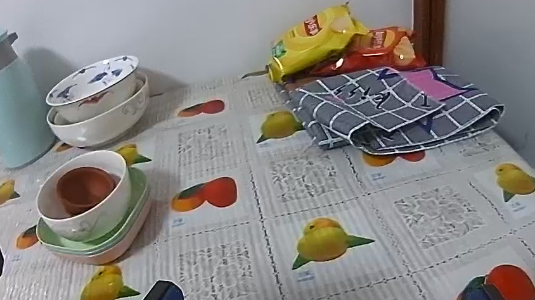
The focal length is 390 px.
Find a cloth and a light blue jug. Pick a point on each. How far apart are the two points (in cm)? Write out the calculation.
Cloth: pixel (390, 125), depth ~ 49.9 cm
Light blue jug: pixel (13, 108), depth ~ 50.4 cm
Offset in the image plane ~ 62.3 cm
Depth offset = 50.4 - 49.9 = 0.5 cm
Straight-line distance = sqrt(offset in the image plane**2 + depth offset**2) = sqrt(62.3**2 + 0.5**2) = 62.3 cm
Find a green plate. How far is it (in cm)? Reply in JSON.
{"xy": [140, 185], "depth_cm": 42.3}
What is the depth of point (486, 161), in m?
0.48
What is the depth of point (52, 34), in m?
0.57
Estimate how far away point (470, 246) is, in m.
0.37
